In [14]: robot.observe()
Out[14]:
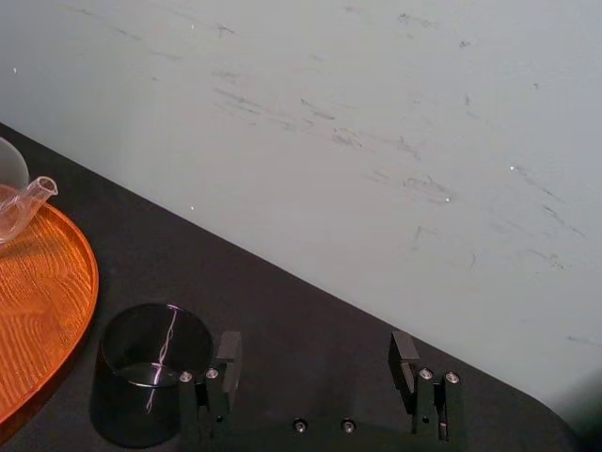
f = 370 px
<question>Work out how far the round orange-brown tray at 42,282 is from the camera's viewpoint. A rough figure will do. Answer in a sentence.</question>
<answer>The camera is separated from the round orange-brown tray at 42,282 by 12 inches.</answer>
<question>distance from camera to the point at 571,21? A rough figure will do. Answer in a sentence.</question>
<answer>In camera coordinates, the point at 571,21 has a depth of 11 inches.</answer>
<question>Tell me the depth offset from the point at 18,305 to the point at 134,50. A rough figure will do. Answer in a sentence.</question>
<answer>The front-to-back separation from the point at 18,305 back to the point at 134,50 is 6 inches.</answer>
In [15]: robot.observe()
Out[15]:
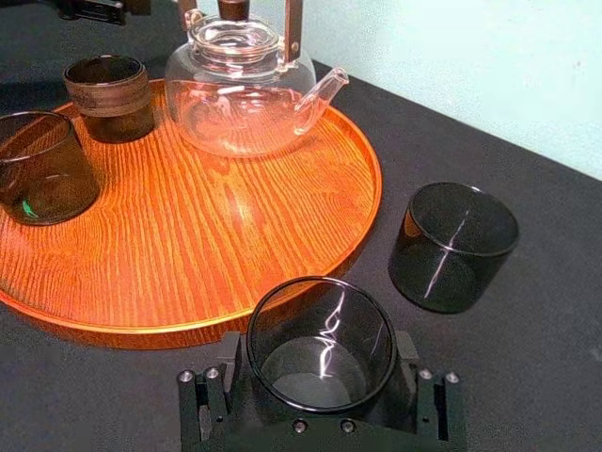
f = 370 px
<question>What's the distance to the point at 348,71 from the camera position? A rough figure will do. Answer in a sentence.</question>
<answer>The point at 348,71 has a depth from the camera of 21 inches.</answer>
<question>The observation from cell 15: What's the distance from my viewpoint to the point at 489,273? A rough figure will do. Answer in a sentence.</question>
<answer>The point at 489,273 has a depth from the camera of 9 inches.</answer>
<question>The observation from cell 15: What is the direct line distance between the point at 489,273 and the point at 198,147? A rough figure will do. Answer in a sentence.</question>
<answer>Measured in 3D, the distance from the point at 489,273 to the point at 198,147 is 10 inches.</answer>
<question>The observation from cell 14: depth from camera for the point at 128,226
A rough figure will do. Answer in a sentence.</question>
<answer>The point at 128,226 lies at roughly 16 inches from the camera.</answer>
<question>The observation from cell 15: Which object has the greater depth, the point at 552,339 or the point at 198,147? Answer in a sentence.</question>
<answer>From the camera's viewpoint, the farther of the point at 552,339 and the point at 198,147 is the point at 198,147.</answer>
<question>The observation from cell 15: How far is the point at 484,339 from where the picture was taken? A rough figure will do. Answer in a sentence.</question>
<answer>In camera coordinates, the point at 484,339 has a depth of 9 inches.</answer>
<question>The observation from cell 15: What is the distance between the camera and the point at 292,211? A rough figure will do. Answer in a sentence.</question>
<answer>The camera is separated from the point at 292,211 by 12 inches.</answer>
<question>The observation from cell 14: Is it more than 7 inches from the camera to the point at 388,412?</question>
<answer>Yes.</answer>
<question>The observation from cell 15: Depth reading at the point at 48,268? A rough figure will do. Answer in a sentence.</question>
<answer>The camera sees the point at 48,268 at a depth of 10 inches.</answer>
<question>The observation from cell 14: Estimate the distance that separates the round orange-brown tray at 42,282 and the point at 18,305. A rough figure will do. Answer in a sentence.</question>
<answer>Measured in 3D, the distance from the round orange-brown tray at 42,282 to the point at 18,305 is 1 inch.</answer>
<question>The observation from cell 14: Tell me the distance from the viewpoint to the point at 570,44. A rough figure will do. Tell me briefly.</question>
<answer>The depth of the point at 570,44 is 12 inches.</answer>
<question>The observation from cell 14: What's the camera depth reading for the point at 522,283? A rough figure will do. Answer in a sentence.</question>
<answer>Relative to the camera, the point at 522,283 sits at a depth of 15 inches.</answer>
